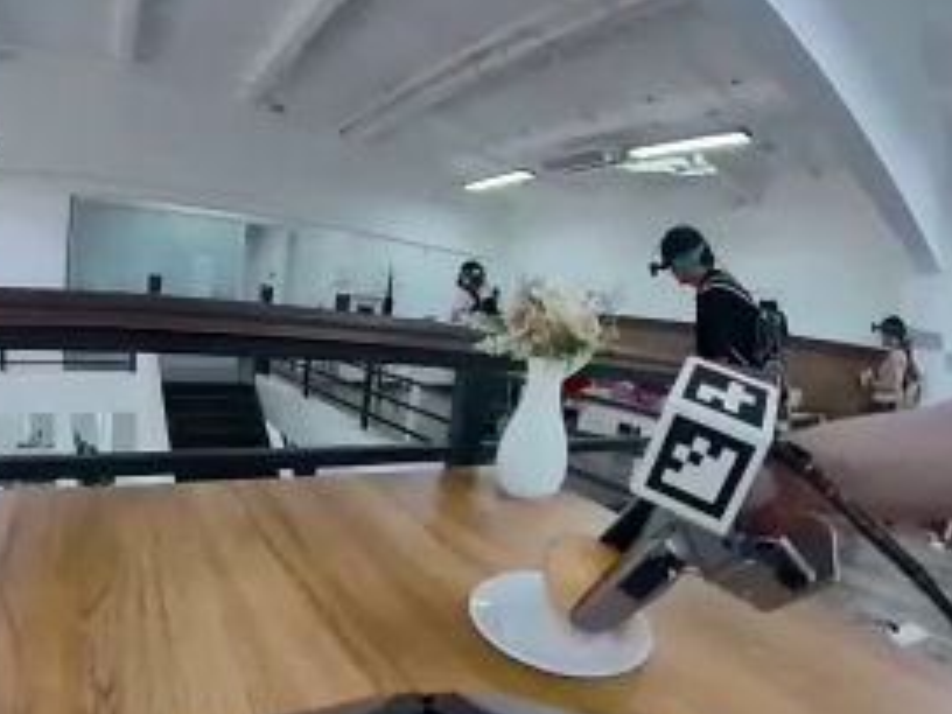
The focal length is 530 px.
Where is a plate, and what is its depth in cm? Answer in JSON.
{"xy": [509, 610], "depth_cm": 43.1}
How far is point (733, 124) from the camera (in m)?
3.949
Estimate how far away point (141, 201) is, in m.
5.305
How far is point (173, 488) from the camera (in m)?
0.622
